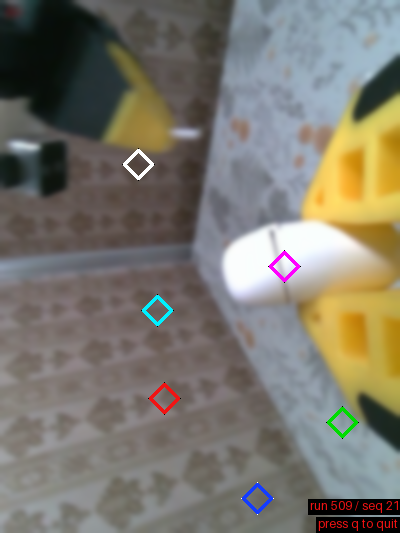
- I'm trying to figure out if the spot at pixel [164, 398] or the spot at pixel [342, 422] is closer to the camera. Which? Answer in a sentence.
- The spot at pixel [342, 422] is nearer.
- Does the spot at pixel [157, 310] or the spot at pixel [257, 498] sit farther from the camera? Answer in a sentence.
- The spot at pixel [157, 310] is farther.
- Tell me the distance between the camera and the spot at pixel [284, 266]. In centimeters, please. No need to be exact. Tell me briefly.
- Close to 7 centimetres.
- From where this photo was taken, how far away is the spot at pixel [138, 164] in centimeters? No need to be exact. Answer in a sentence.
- The camera is 78 centimetres from the spot at pixel [138, 164].
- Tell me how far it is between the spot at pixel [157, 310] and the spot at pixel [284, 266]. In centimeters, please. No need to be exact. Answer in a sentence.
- That's roughly 76 centimetres.
